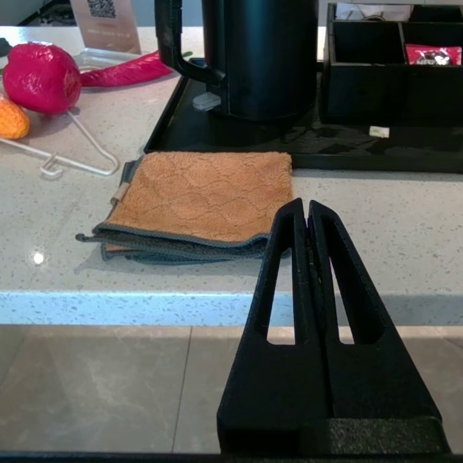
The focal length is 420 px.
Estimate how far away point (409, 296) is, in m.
0.296
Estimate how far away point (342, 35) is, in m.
0.506
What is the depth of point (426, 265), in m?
0.316
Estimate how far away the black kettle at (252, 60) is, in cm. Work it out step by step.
Physical size: about 16.6 cm
Edge pixels: (162, 60), (316, 60)
Apparent size = 316 - 162 = 154 px
Distance = focal length * physical size / apparent size = 420 * 16.6 / 154 = 45.3 cm
